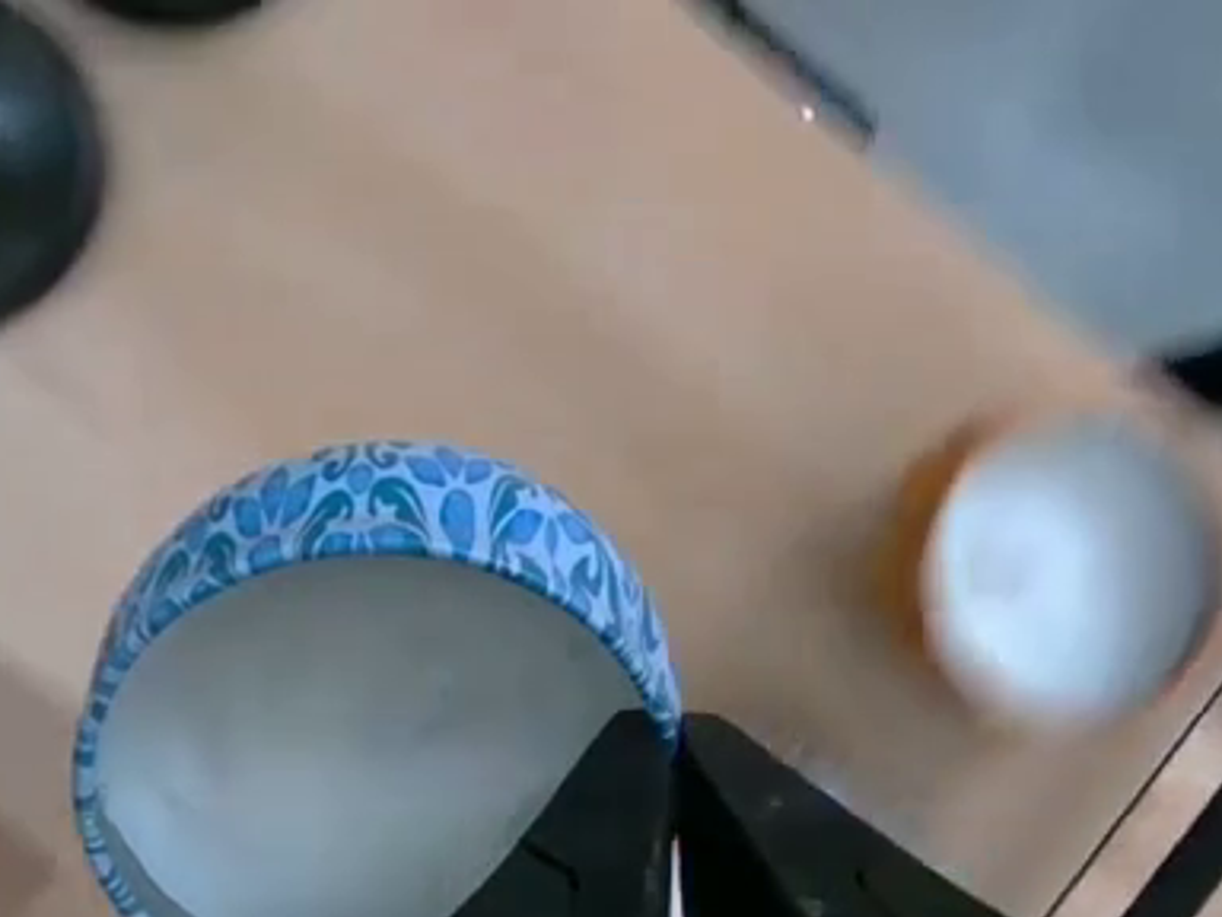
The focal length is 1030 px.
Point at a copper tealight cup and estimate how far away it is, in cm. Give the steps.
Position in the image: (1074, 574)
Edge pixels: (1056, 415), (1056, 724)
Size in the image = 724 - 415 = 309 px
Actual size: about 5.6 cm
Distance = focal length * actual size / size in the image = 1030 * 5.6 / 309 = 18.7 cm
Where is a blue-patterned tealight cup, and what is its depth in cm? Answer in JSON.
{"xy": [361, 717], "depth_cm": 11.0}
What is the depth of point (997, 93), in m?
0.73
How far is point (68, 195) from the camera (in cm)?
20.1
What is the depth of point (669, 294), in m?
0.21
